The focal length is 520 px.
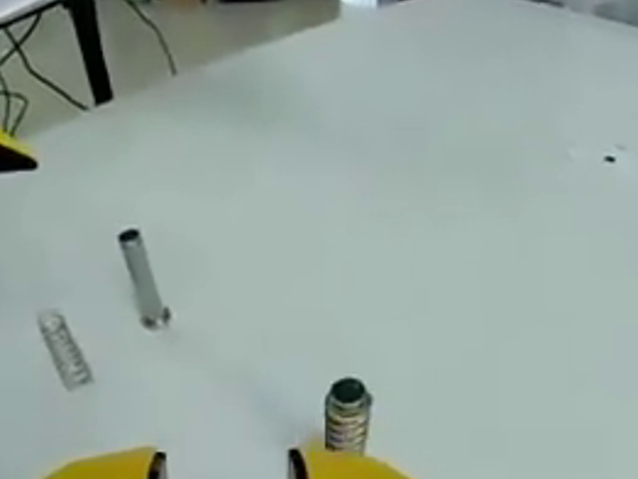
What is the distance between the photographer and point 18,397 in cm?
22.3

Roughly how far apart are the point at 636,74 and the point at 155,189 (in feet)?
2.013

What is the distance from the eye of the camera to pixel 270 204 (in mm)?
359

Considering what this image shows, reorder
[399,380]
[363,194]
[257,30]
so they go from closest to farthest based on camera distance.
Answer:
[399,380]
[363,194]
[257,30]

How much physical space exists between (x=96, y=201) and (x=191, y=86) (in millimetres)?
252

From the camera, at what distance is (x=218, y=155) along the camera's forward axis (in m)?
0.424

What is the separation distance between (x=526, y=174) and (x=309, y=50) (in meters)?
0.387

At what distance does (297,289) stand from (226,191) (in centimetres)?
12.1

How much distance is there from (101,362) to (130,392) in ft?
0.092

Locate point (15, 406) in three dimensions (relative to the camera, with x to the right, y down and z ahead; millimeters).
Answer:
(-147, 86, 217)

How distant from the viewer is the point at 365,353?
24.7 centimetres

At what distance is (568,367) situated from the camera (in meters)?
0.231

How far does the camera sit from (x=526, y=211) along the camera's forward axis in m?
0.337

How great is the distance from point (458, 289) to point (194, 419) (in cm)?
15.5

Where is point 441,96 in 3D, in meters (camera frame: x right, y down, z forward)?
(0.128, -0.142, 0.506)

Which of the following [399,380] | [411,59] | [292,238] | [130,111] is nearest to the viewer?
[399,380]

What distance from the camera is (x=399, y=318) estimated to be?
0.265m

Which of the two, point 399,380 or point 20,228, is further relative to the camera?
point 20,228

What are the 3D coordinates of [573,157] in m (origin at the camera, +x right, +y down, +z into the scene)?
(0.216, -0.065, 0.394)

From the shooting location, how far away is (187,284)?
293 mm

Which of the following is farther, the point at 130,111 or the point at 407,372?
the point at 130,111

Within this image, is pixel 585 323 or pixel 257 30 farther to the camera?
pixel 257 30

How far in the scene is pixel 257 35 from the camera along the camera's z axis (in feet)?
12.327
